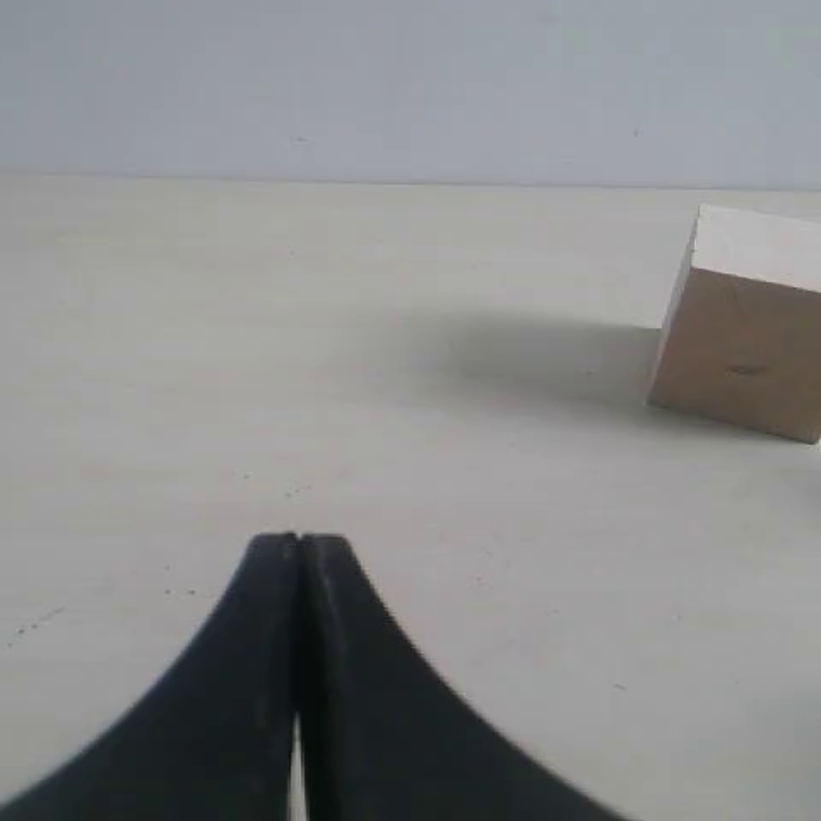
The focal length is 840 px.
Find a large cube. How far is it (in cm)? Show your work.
Position in the image: (753, 322)
Edge pixels: (738, 428), (788, 217)
Size in pixels = sqrt((788 - 738)**2 + (428 - 217)**2) = 217 px
Physical size ~ 11.1 cm
Distance from the camera = focal length * physical size / size in pixels = 840 * 11.1 / 217 = 43.0 cm
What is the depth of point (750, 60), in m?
0.600
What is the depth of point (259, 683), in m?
0.078
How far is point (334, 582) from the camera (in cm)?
9.9
